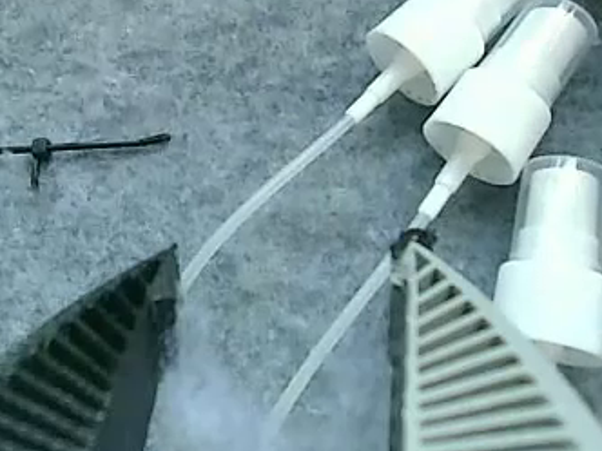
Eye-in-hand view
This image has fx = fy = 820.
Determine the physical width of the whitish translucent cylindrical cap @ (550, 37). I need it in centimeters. 1.6 centimeters
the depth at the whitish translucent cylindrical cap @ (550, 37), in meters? 0.184 meters
